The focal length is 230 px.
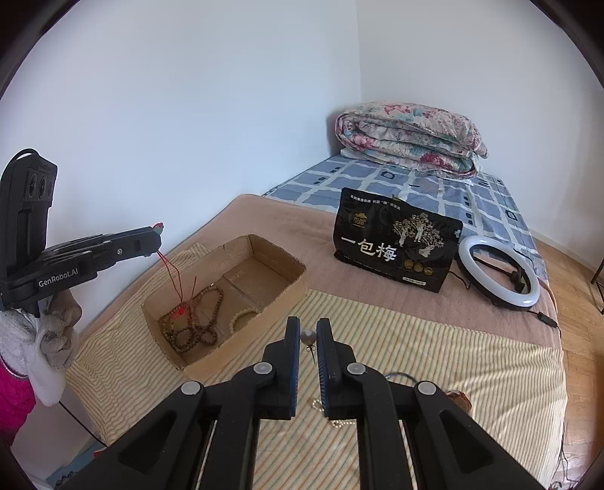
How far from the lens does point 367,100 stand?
1225 millimetres

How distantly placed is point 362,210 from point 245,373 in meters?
0.39

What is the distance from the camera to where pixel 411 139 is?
0.88 metres

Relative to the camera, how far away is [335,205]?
67.8 centimetres

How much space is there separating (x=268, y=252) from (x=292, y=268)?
0.228 feet

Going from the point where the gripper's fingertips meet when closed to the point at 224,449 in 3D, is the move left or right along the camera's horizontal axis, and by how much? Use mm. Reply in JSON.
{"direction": "left", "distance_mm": 22}

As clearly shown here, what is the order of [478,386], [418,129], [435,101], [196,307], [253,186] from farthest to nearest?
1. [435,101]
2. [418,129]
3. [253,186]
4. [196,307]
5. [478,386]

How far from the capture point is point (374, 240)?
0.42 m

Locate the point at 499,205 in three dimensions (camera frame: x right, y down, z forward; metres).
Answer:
(0.867, -0.253, 0.730)

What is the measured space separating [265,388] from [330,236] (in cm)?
49.6

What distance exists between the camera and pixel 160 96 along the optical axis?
0.35m

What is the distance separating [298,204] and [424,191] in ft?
1.63

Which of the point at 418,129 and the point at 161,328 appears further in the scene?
the point at 418,129

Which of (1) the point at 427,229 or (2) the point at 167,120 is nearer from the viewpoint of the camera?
(1) the point at 427,229

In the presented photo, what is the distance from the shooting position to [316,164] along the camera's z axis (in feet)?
3.49

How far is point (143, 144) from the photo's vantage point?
381 millimetres

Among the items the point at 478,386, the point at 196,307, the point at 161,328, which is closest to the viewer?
the point at 478,386

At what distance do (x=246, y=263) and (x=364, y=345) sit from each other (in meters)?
0.28

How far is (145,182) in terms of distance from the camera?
426 mm

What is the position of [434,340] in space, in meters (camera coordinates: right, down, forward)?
(0.209, 0.125, 0.316)

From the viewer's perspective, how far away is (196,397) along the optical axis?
0.202 ft

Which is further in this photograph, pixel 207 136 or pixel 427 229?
pixel 207 136

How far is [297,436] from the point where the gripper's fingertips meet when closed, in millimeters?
210

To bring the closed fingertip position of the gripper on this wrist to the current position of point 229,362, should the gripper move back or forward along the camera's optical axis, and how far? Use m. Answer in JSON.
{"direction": "forward", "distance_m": 0.185}

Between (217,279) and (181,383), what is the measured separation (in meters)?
0.22

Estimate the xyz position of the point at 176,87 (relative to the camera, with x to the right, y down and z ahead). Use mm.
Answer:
(-307, -422, 375)

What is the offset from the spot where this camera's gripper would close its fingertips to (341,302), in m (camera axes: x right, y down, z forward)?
(0.064, 0.033, 0.265)
